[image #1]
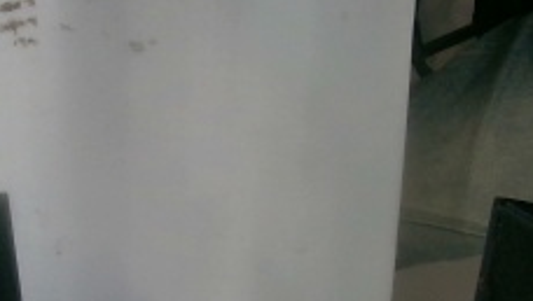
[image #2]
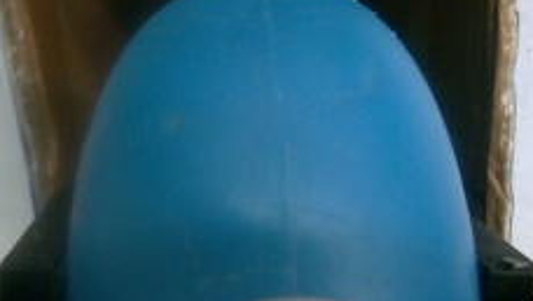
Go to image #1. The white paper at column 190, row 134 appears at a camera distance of 31.4 cm.
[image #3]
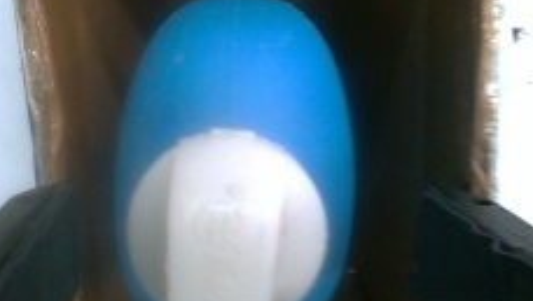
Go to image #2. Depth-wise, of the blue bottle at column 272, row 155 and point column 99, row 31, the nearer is the blue bottle at column 272, row 155.
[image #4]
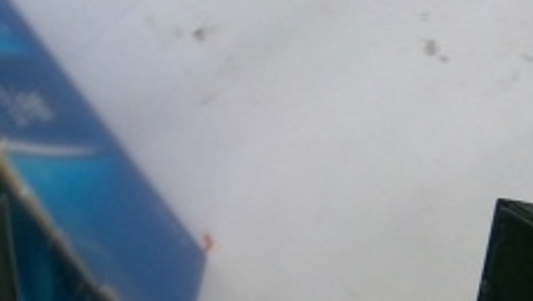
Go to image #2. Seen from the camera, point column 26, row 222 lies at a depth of 26.7 cm.
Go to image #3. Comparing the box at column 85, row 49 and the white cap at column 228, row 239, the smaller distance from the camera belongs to the white cap.
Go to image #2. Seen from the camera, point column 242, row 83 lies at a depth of 7.4 cm.
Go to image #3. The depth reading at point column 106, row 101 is 14.7 cm.
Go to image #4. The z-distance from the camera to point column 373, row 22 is 33.1 cm.
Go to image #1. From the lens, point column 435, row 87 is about 48.5 cm away.
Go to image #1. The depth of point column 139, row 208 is 31.9 cm.
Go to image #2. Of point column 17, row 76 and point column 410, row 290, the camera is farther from point column 17, row 76.
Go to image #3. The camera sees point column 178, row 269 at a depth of 5.9 cm.
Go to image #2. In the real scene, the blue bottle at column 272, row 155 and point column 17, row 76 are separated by 5.9 cm, point to point.
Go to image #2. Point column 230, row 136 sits 7.0 cm from the camera.
